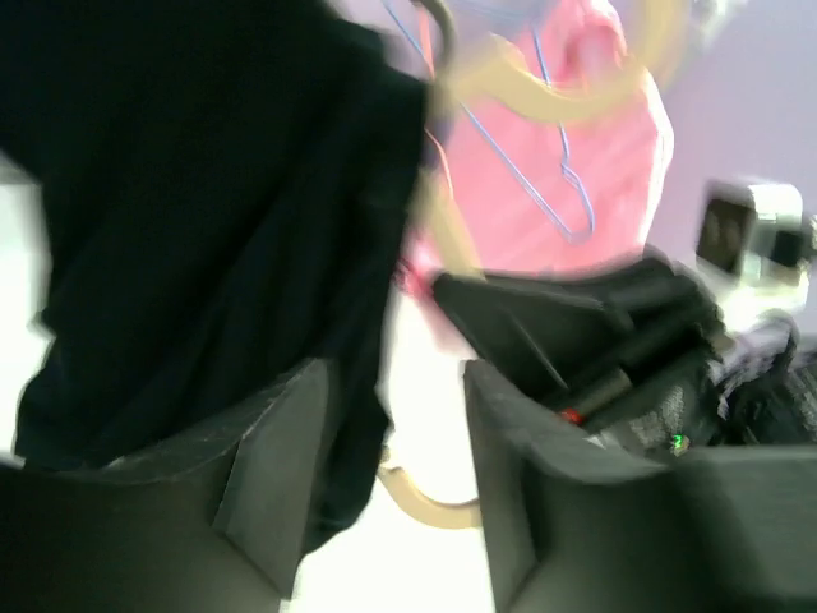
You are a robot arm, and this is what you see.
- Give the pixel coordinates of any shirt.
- (192, 192)
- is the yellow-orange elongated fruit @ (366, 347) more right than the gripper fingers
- Not visible.
